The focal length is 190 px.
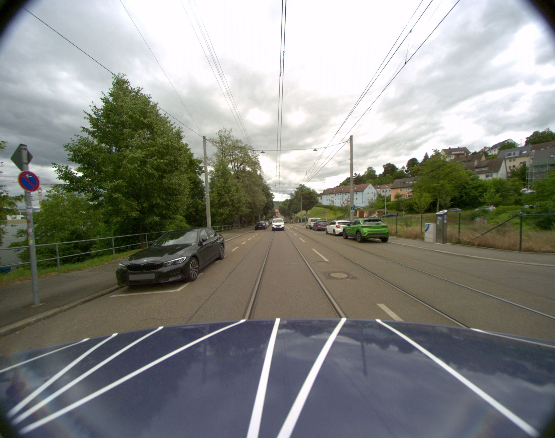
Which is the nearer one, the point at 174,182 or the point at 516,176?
the point at 174,182

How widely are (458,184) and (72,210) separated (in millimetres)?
83809

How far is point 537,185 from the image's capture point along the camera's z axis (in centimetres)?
3473

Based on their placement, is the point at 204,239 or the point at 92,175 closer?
the point at 204,239

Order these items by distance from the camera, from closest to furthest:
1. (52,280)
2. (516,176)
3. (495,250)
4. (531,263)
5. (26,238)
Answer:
(52,280) < (531,263) < (495,250) < (26,238) < (516,176)

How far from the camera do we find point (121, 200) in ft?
28.2

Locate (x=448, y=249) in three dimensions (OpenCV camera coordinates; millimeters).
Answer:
(8024, 1359, 9193)

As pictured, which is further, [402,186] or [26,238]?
[402,186]

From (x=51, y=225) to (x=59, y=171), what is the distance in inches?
1823

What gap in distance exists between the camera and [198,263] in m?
5.88

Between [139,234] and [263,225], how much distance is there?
24965 millimetres

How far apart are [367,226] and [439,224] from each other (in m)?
3.45

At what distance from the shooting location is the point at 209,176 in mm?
25030

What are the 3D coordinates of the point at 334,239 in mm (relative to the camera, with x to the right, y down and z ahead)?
(4546, 1478, 15779)

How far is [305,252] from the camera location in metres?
9.89

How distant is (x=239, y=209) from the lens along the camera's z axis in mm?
26659

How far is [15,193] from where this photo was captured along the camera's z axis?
3.67 m

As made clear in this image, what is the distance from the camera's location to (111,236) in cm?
1154

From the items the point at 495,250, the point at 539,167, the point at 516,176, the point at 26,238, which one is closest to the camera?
the point at 495,250

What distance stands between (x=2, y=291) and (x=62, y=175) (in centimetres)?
519

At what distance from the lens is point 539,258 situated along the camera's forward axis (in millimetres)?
6975

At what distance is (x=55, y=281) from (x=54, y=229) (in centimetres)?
5280

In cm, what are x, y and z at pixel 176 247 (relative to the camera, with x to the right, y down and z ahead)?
(-383, 97, 731)
